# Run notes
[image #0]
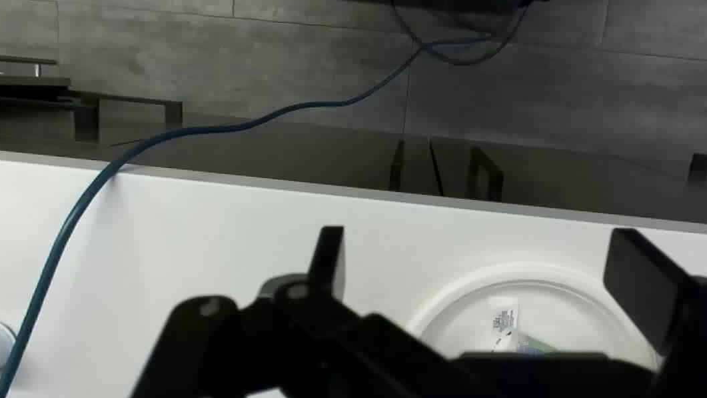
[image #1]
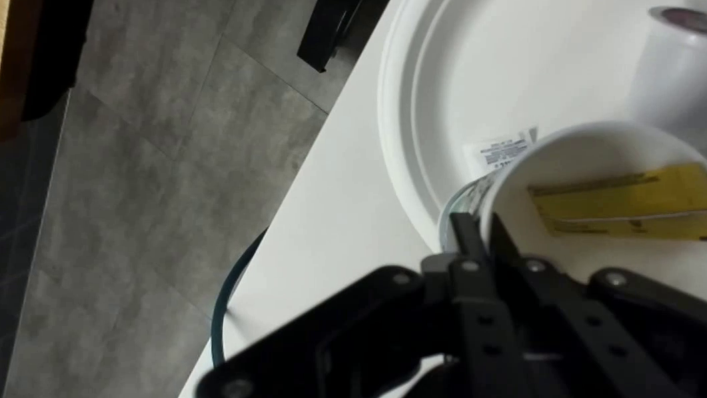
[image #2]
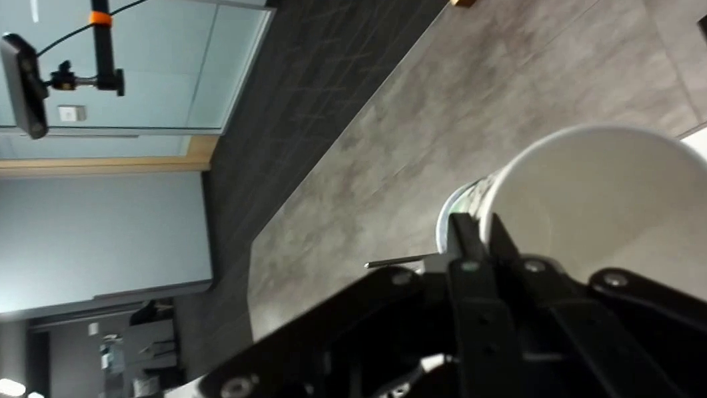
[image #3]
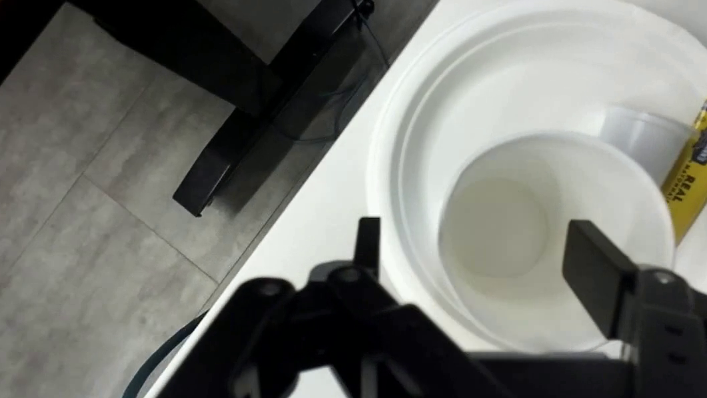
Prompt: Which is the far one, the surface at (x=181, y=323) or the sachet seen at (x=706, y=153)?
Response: The surface at (x=181, y=323)

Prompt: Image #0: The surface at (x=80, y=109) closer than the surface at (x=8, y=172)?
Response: Nope

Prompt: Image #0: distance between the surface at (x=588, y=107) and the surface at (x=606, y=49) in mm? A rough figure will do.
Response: ~144 millimeters

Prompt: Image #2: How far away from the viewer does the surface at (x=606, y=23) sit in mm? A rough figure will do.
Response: ~1317 millimeters

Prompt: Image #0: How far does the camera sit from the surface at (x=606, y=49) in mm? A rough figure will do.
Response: ~1141 millimeters

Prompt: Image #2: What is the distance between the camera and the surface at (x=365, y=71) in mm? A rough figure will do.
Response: ~2476 millimeters

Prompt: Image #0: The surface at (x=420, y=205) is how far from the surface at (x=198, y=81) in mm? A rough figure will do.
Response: ~1045 millimeters

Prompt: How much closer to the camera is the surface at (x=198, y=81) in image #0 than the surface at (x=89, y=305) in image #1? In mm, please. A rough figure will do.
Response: 753 millimeters

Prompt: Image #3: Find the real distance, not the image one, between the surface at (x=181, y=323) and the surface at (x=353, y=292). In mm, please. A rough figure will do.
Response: ~1229 millimeters

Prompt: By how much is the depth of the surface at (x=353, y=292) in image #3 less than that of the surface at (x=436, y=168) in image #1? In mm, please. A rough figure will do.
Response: 160 millimeters

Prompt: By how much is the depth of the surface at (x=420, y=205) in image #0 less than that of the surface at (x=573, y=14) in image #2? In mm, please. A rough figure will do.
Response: 997 millimeters

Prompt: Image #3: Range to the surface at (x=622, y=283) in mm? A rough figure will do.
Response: ~126 millimeters

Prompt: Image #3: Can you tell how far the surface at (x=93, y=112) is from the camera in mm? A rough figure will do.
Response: ~1268 millimeters

